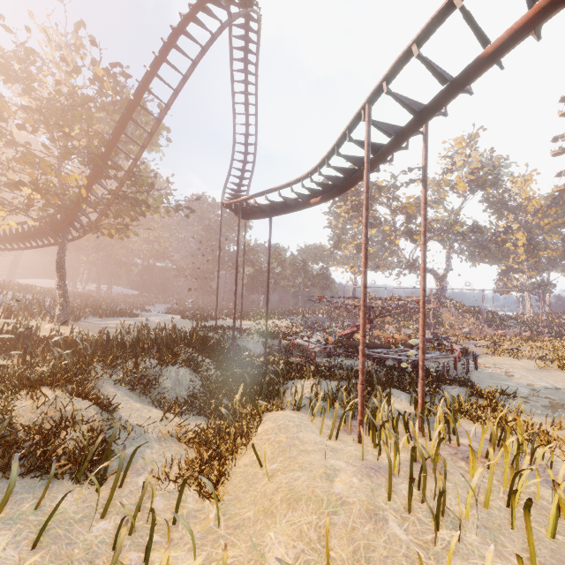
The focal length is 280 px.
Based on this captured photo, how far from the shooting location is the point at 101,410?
7.59m

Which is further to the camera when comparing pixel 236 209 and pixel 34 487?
pixel 236 209

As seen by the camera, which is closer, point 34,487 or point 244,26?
point 34,487

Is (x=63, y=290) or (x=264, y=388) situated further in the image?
(x=63, y=290)

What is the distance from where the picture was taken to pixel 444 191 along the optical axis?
2079 inches

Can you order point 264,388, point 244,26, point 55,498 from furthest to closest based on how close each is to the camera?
point 244,26 → point 264,388 → point 55,498

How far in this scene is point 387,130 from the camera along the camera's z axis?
8.30 metres

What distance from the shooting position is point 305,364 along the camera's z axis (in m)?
17.3

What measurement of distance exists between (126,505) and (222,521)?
1.80 meters

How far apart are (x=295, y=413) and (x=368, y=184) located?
7525mm

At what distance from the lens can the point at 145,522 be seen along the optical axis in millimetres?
4949

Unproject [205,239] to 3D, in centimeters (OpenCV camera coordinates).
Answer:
(-2054, -1139, 7512)

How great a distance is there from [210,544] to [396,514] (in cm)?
305

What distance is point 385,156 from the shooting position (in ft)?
29.3

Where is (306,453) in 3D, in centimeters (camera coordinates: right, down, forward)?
(56, 395, 654)

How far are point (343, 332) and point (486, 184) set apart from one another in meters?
45.8

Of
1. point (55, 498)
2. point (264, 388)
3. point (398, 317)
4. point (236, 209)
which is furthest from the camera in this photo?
point (398, 317)

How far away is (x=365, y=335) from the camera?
7.70 m

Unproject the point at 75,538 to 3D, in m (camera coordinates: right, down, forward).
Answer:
(-3.14, 3.89, 4.29)

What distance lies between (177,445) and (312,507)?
179 inches

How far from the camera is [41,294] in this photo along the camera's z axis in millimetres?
38312

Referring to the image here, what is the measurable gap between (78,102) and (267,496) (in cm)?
2336

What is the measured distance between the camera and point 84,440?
21.0 ft
